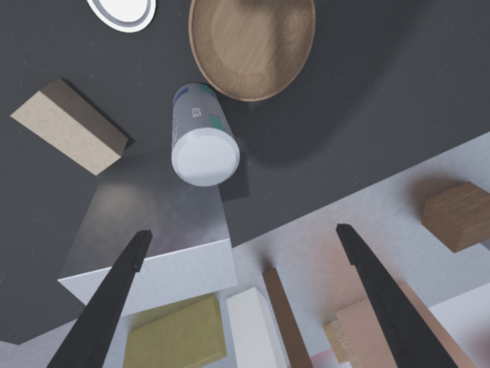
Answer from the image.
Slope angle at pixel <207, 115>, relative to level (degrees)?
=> 90°
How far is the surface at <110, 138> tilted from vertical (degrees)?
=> 0°
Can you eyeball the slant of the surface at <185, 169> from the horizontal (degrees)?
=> 0°
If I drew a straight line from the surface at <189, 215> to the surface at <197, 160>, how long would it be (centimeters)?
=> 5.9 cm
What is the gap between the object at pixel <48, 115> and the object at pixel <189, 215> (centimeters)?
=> 0.8 cm
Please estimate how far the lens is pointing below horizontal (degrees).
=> 50°
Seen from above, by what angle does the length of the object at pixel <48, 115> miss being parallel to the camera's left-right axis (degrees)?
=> 59°
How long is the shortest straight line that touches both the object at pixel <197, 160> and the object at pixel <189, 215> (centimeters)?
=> 2.6 cm
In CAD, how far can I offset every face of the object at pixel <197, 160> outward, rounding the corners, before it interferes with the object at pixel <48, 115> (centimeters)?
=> 6.8 cm
